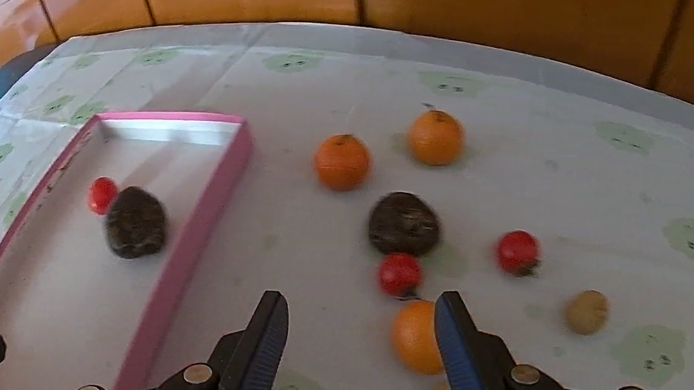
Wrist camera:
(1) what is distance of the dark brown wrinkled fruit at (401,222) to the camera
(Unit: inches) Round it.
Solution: 9 in.
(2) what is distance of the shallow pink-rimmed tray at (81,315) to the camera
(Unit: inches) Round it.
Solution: 8 in.
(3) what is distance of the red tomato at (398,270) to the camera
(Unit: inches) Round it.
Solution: 8 in.
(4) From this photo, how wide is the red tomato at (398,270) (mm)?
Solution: 25 mm.
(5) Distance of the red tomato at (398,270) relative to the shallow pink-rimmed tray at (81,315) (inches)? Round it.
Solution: 9 in.
